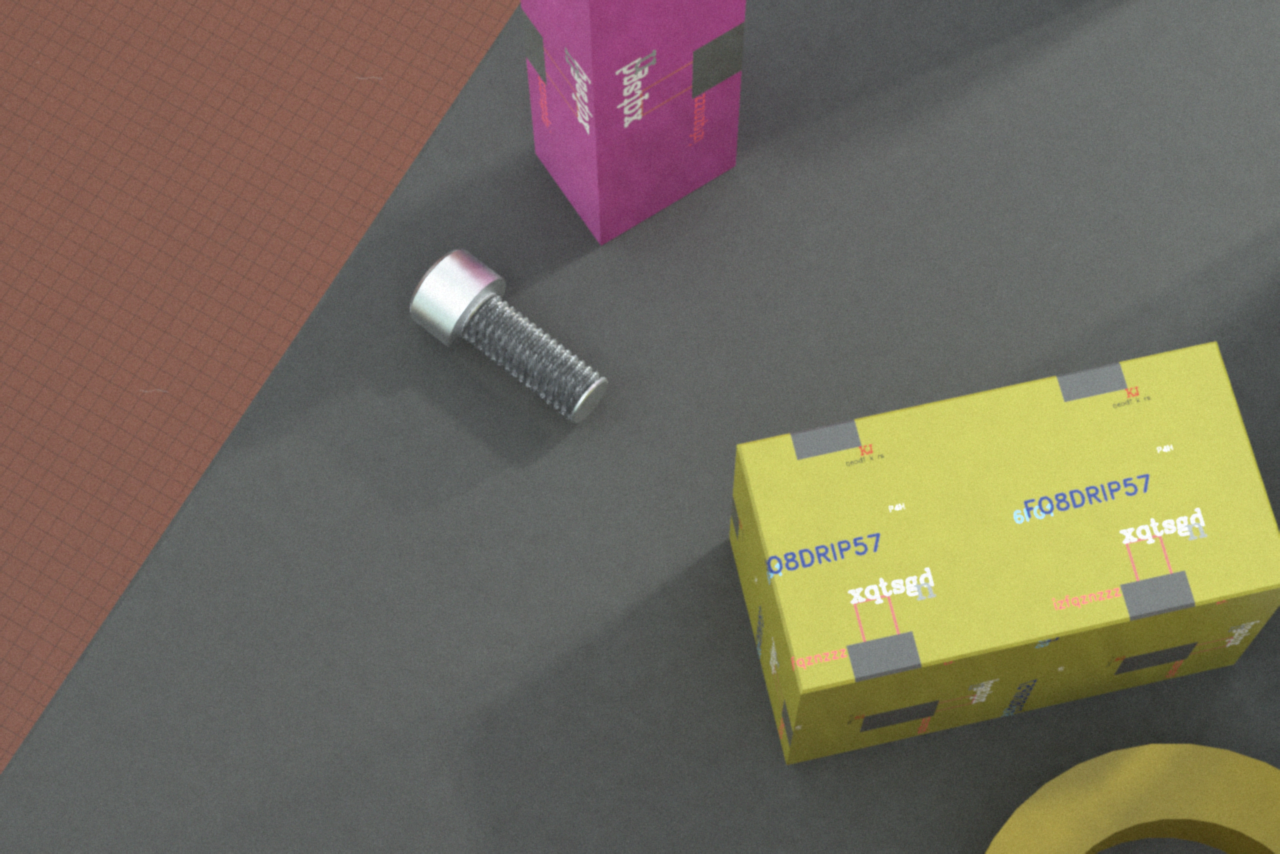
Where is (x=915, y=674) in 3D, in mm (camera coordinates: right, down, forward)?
(68, 61, 647)

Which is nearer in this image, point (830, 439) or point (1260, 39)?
point (830, 439)

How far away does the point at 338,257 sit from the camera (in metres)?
1.499

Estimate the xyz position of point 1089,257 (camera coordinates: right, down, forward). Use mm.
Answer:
(130, -49, 762)

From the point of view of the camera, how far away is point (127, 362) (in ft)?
4.847

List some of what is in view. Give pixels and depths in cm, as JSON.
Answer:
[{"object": "bolt", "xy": [502, 333], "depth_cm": 73.5}]

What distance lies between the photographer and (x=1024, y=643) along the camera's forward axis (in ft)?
2.111

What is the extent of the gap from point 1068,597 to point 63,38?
41.02 inches

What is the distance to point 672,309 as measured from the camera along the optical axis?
2.484ft

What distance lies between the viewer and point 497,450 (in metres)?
0.742

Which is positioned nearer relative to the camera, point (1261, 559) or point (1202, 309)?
point (1261, 559)

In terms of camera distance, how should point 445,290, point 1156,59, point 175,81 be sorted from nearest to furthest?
point 445,290, point 1156,59, point 175,81

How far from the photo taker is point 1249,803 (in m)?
0.681

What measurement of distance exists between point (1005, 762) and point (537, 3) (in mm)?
237

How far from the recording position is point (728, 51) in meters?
0.702

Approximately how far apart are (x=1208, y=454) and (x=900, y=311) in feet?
0.409

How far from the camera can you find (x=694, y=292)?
0.759m

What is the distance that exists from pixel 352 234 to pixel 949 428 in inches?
34.74
